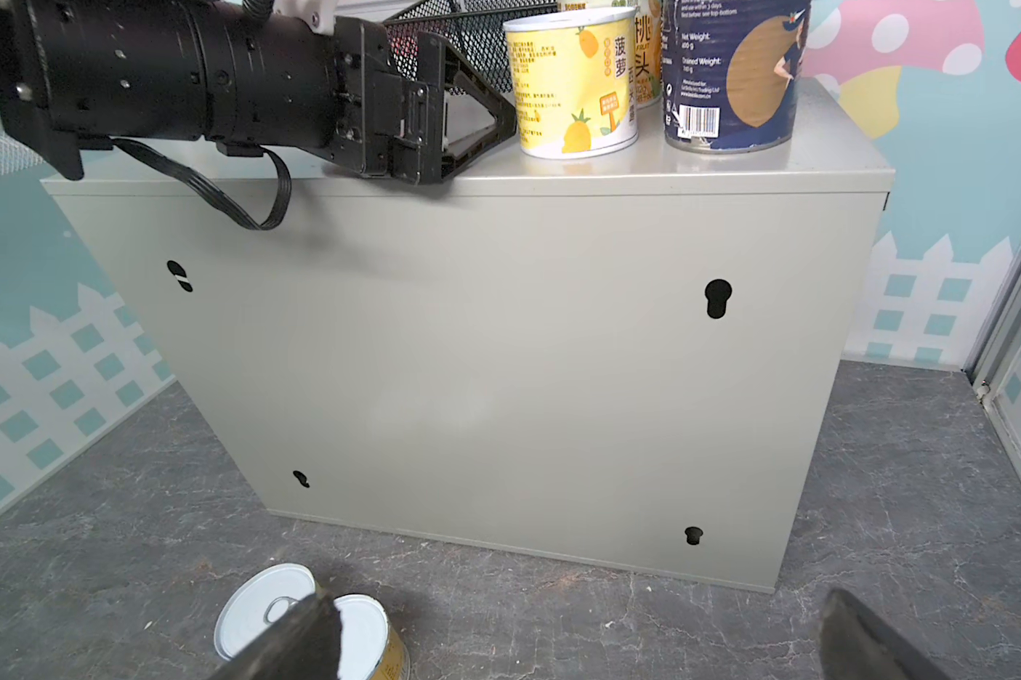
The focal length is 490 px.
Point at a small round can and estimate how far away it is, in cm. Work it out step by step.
Pixel: (568, 50)
Edges: (515, 91), (629, 77)
Apparent size = √((629 - 515)² + (91 - 77)²) = 115 px
Real size ≈ 6.5 cm
Depth = focal length × real size / apparent size = 490 × 6.5 / 115 = 27.7 cm
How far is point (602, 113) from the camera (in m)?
0.271
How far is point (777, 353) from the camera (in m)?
0.291
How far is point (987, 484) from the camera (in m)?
0.500
